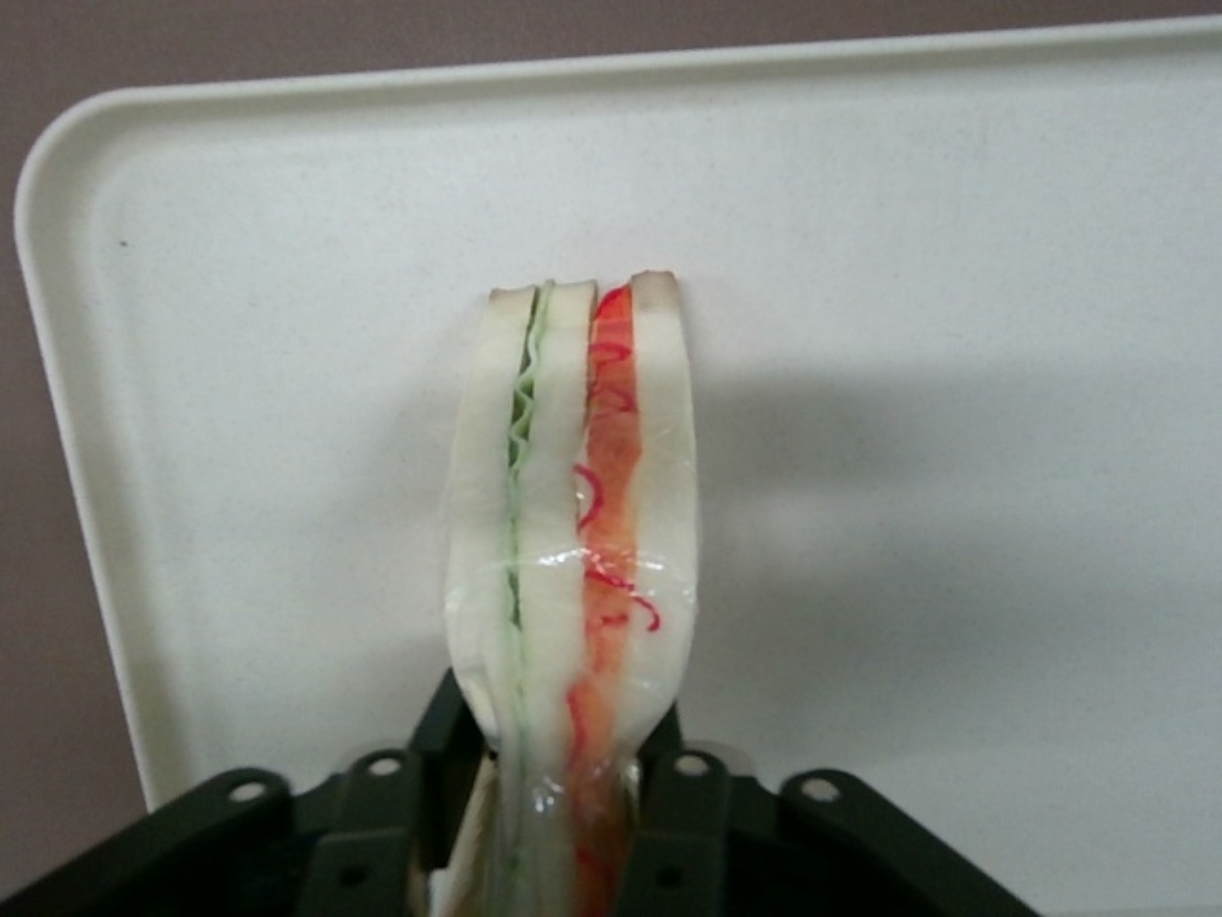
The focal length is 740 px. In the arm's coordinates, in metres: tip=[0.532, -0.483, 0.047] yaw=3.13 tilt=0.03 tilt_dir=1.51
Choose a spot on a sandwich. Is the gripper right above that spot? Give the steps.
Sandwich: pixel (573, 595)
Where the gripper would land: (561, 705)
Offset right in the image ~ 0.005 m
Offset up in the image ~ 0.037 m
Image right, in the arm's axes = (cos(yaw), sin(yaw)) = (cos(3.13), sin(3.13)) = (-1.000, 0.012)
Image up, in the arm's axes = (-sin(yaw), cos(yaw)) = (-0.012, -1.000)
Move = offset right * image right + offset up * image up = 0.005 * (-1.000, 0.012) + 0.037 * (-0.012, -1.000) = (-0.005, -0.037) m
New position = tip + move = (0.532, -0.483) + (-0.005, -0.037) = (0.527, -0.520) m
Distance to move = sqrt((-0.005)**2 + (-0.037)**2) = 0.037 m
Lined up (within 0.02 m)? 0.037 >= 0.02, so no
